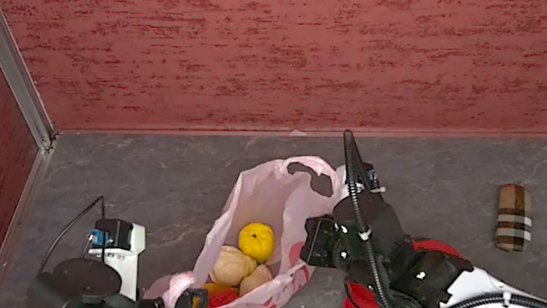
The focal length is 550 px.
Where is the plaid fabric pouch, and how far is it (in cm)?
(515, 221), 104.6 cm
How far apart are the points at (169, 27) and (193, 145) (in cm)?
26.9
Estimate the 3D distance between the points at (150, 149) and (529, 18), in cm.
81.0
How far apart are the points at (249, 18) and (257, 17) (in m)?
0.02
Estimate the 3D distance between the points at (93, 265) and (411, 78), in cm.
84.3
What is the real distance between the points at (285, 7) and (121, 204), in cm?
50.3
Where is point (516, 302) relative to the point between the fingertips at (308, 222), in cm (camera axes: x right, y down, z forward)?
18.6, 5.7, -30.1
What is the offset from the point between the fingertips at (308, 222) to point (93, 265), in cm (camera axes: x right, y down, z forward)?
-20.4, 1.7, -34.1
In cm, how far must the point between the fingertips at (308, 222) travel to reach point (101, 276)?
40.2
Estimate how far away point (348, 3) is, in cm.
101.5
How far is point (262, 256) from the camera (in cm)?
99.1
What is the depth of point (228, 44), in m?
1.09
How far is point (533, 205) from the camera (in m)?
1.10
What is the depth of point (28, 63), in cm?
113.4
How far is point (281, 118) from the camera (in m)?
1.24
